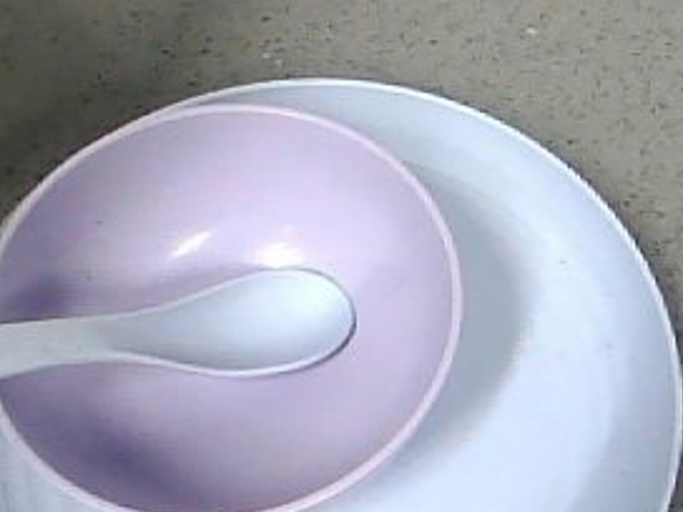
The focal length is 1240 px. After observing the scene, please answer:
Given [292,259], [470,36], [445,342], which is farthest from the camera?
[470,36]

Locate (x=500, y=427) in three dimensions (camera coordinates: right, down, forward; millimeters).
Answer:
(50, 54, 386)

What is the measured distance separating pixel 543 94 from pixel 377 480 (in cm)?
16.5

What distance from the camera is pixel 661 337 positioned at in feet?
1.237

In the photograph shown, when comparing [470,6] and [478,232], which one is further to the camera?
[470,6]

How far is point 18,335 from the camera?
1.129ft

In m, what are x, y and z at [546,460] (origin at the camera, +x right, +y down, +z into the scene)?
(0.063, 0.063, 0.380)

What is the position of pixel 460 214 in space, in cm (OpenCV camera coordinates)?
(4.1, -1.4, 42.0)

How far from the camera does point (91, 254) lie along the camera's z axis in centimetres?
39.5

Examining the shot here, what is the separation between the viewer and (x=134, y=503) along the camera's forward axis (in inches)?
13.03

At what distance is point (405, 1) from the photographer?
1.594 feet

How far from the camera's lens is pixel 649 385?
0.376m

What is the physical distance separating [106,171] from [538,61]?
0.173m

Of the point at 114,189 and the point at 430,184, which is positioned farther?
the point at 430,184

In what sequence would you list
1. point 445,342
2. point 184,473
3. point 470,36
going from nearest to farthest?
point 445,342 → point 184,473 → point 470,36

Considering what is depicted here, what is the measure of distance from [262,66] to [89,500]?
203 mm

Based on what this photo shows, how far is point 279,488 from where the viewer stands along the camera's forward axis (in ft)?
1.203

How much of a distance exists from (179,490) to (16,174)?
0.149m

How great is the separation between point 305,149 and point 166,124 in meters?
0.042

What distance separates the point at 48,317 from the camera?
1.258 ft

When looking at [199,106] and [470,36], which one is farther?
[470,36]

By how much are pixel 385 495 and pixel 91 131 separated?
176 millimetres

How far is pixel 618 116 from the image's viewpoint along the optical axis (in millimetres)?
453
